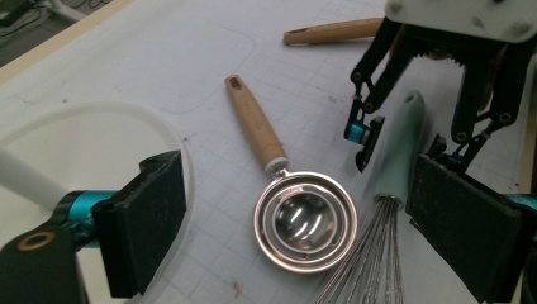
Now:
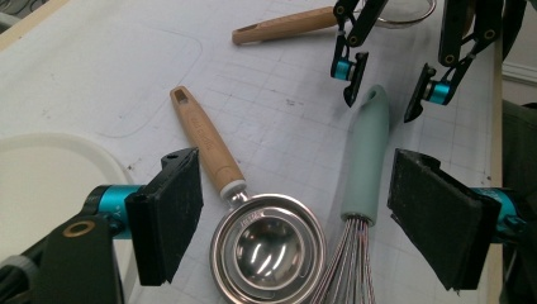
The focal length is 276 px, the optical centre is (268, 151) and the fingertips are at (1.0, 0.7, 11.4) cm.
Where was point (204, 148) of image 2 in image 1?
[253, 128]
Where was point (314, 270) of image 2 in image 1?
[344, 241]
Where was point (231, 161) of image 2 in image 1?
[276, 141]
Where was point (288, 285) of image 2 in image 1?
[320, 251]
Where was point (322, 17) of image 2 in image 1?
[367, 27]
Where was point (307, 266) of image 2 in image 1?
[338, 237]
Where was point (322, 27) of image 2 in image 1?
[366, 36]
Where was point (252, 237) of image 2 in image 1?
[292, 205]
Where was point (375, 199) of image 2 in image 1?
[407, 186]
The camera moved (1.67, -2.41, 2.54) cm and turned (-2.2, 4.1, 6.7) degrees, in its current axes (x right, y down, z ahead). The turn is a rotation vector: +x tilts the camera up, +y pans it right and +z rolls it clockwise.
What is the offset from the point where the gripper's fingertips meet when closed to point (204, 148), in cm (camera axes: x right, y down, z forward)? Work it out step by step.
In image 1: (253, 128)
Lens distortion: small
With the camera's turn undone = (253, 128) rotated by (2.2, -4.1, -6.7) degrees = (230, 120)
Disparity in y = 120 − 148 = -28 px
Pixels from centre = 120 − 151 = -31 px
Depth = (focal length × move down − pixels from centre × move ahead) ÷ disparity = (276 × (-2.41) − (-31) × 2.54) ÷ (-28) = (-665.16 − (-78.74)) ÷ (-28) = -586.42 ÷ (-28) = 20.9 cm
Right of the camera = (x − centre x) × depth ÷ focal length = (204 − 268) × 20.9 ÷ 276 = -4.8 cm
Down from the camera = (y − centre y) × depth ÷ focal length = (148 − 151) × 20.9 ÷ 276 = -0.2 cm
From the fingertips = (right, down, depth) − fingertips = (-4.8, -0.2, 20.9) − (1.0, 0.7, 11.4) = (-5.8, -0.9, 9.5) cm
Between the fingers? no
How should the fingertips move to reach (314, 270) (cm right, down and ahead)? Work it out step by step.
In image 1: (344, 241)
Lens distortion: small
With the camera's turn undone = (344, 241) rotated by (2.2, -4.1, -6.7) degrees = (331, 220)
Disparity in y = 220 − 270 = -50 px
Pixels from centre = 220 − 151 = 69 px
Depth = (focal length × move down − pixels from centre × move ahead) ÷ disparity = (276 × (-2.41) − 69 × 2.54) ÷ (-50) = (-665.16 − 175.26) ÷ (-50) = -840.42 ÷ (-50) = 16.8 cm
Right of the camera = (x − centre x) × depth ÷ focal length = (314 − 268) × 16.8 ÷ 276 = 2.8 cm
Down from the camera = (y − centre y) × depth ÷ focal length = (270 − 151) × 16.8 ÷ 276 = 7.2 cm
From the fingertips = (right, down, depth) − fingertips = (2.8, 7.2, 16.8) − (1.0, 0.7, 11.4) = (1.8, 6.5, 5.4) cm
Between the fingers? no
